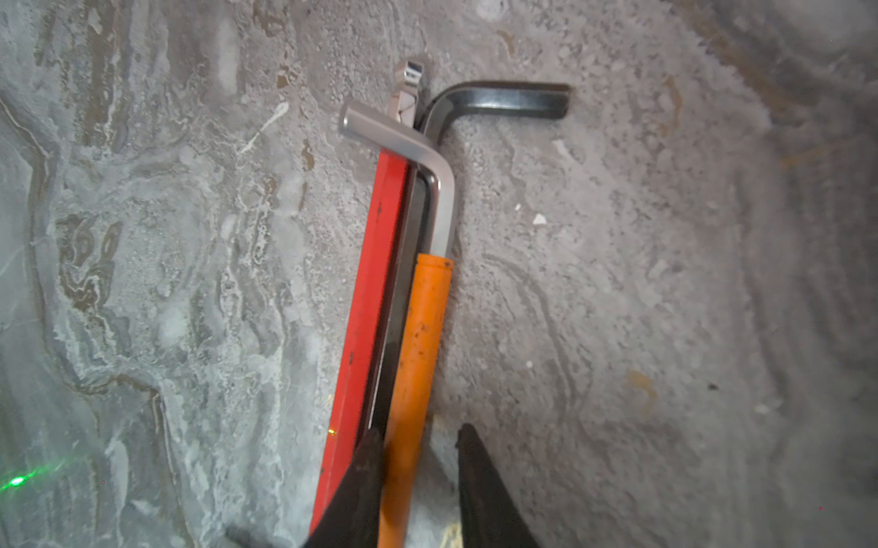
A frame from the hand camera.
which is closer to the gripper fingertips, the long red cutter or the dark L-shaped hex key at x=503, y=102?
long red cutter
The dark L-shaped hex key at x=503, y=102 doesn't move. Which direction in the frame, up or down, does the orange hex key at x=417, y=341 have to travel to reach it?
up
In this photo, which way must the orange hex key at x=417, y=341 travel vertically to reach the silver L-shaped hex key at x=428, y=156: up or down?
up
